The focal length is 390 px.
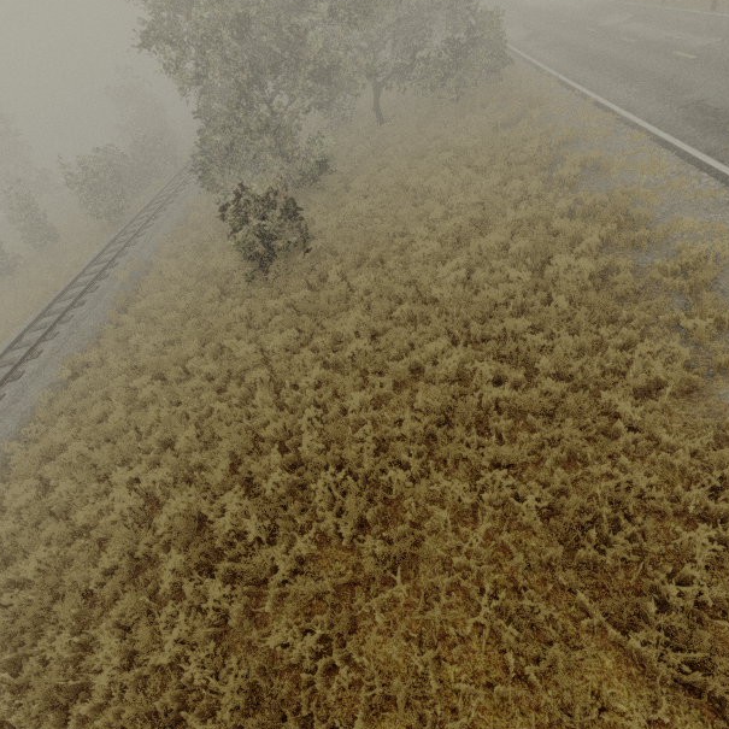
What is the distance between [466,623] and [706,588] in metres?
2.75

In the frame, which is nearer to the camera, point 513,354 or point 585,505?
point 585,505

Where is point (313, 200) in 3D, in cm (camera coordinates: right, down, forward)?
(-221, -711, 1673)

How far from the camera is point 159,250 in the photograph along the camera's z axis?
732 inches

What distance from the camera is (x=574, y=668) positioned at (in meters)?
4.61

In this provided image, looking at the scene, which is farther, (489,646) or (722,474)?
(722,474)

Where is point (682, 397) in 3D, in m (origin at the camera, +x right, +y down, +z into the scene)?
(5.24, 0.54, 6.47)

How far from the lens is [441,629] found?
5.23 meters

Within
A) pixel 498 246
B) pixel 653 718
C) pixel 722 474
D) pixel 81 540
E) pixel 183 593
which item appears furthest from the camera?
pixel 498 246

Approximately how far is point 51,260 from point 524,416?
94.2 feet

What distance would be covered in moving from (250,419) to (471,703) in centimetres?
662

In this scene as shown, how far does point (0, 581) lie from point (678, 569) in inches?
471

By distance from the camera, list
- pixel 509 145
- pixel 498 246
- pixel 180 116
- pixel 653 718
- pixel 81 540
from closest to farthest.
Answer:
1. pixel 653 718
2. pixel 81 540
3. pixel 498 246
4. pixel 509 145
5. pixel 180 116

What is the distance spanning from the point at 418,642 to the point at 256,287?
35.2ft

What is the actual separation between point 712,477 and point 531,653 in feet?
11.0

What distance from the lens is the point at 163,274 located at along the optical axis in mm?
16644

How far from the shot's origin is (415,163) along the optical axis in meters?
16.5

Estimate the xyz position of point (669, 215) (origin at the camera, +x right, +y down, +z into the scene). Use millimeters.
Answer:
(7438, -3652, 9611)

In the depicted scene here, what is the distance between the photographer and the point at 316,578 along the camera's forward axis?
19.8ft

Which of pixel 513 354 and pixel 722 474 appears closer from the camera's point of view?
pixel 722 474

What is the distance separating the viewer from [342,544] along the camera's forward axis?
6.22 meters

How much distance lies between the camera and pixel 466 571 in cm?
547

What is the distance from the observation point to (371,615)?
5.58 m
